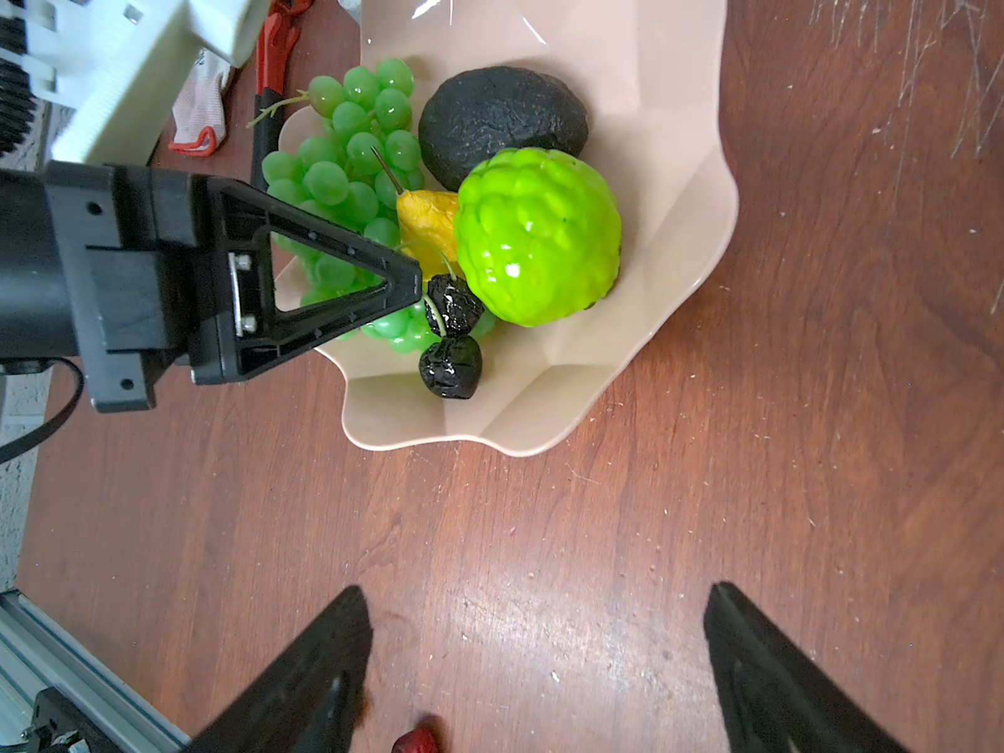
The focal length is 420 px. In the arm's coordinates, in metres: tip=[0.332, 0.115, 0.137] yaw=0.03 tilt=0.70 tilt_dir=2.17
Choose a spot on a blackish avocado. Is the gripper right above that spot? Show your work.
Blackish avocado: at (496, 108)
Where the gripper would land: (642, 501)
Offset right in the image ≈ -0.053 m
Offset up in the image ≈ 0.177 m
Image right, in the arm's axes = (cos(yaw), sin(yaw)) = (cos(0.03), sin(0.03)) = (1.000, 0.030)
Image up, in the arm's axes = (-sin(yaw), cos(yaw)) = (-0.030, 1.000)
Move = offset right × image right + offset up × image up = -0.053 × (1.000, 0.030) + 0.177 × (-0.030, 1.000) = (-0.058, 0.175) m
Target = tip + move = (0.332, 0.115) + (-0.058, 0.175) = (0.274, 0.290) m
Distance to move = √((-0.058)² + 0.175²) = 0.184 m
Lined up (within 0.02 m)? 0.184 ≥ 0.02, so no
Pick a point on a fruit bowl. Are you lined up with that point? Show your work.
Fruit bowl: at (634, 53)
Where the gripper would land: (642, 501)
Offset right in the image ≈ 0.009 m
Offset up in the image ≈ 0.198 m
Image right, in the arm's axes = (cos(yaw), sin(yaw)) = (cos(0.03), sin(0.03)) = (1.000, 0.030)
Image up, in the arm's axes = (-sin(yaw), cos(yaw)) = (-0.030, 1.000)
Move = offset right × image right + offset up × image up = 0.009 × (1.000, 0.030) + 0.198 × (-0.030, 1.000) = (0.003, 0.198) m
Target = tip + move = (0.332, 0.115) + (0.003, 0.198) = (0.335, 0.313) m
Distance to move = √(0.003² + 0.198²) = 0.198 m
Lined up (within 0.02 m)? 0.198 ≥ 0.02, so no
